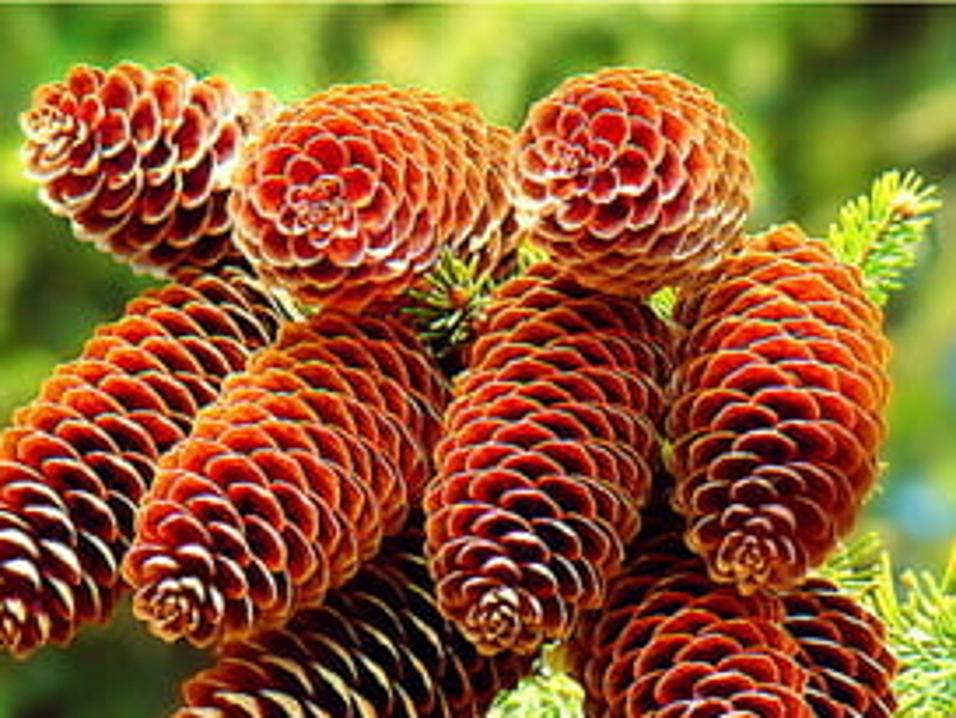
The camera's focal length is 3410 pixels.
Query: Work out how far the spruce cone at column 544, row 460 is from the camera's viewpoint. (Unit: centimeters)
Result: 72.7 centimeters
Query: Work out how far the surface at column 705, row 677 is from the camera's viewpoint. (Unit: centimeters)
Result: 71.7 centimeters
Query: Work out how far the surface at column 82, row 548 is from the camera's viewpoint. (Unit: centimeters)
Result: 74.8 centimeters
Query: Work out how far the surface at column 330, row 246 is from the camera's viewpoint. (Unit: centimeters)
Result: 74.3 centimeters
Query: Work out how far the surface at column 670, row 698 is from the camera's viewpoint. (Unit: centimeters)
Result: 72.1 centimeters
